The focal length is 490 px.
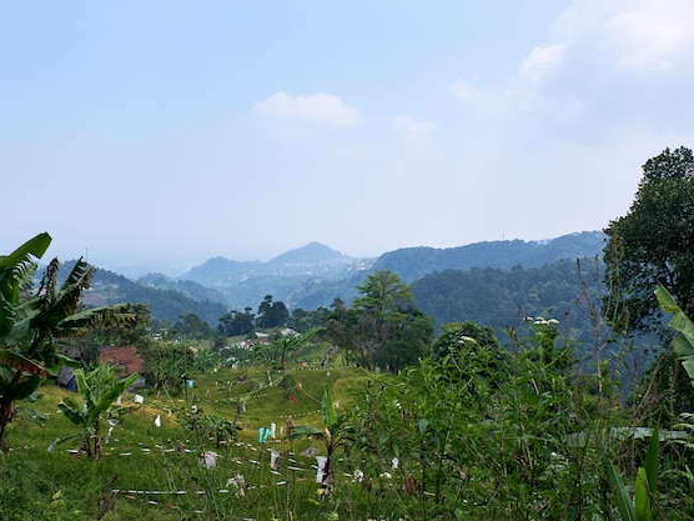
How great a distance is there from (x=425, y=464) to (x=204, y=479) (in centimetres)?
135

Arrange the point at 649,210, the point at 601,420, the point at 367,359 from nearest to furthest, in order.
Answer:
the point at 601,420, the point at 649,210, the point at 367,359

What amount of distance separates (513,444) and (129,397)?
60.8 ft

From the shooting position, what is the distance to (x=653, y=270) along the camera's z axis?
1465 centimetres

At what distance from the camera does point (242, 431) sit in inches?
682

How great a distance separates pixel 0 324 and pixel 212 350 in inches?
2366

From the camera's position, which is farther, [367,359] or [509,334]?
[367,359]

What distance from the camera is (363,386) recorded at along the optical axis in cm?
314

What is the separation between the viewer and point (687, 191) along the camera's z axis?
45.3 feet

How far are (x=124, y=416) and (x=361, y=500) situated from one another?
10.7m

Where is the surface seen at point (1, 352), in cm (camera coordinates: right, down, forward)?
(-448, 120, 621)

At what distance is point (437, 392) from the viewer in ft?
10.1

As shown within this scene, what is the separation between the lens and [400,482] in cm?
289

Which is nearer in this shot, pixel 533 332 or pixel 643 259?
pixel 533 332

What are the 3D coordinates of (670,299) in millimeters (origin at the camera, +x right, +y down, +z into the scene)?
(2655, 319, 4045)

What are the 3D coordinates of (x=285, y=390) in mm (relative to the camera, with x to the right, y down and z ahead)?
(-4139, 8680, 32386)

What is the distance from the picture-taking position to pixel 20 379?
7053 mm

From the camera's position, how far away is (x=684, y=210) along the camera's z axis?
13866mm

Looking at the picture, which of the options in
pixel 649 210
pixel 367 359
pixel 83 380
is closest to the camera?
pixel 83 380

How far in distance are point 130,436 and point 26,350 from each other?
189 inches

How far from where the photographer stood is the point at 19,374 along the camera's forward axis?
6.83 metres

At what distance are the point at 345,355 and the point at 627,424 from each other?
47116 mm

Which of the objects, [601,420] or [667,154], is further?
[667,154]
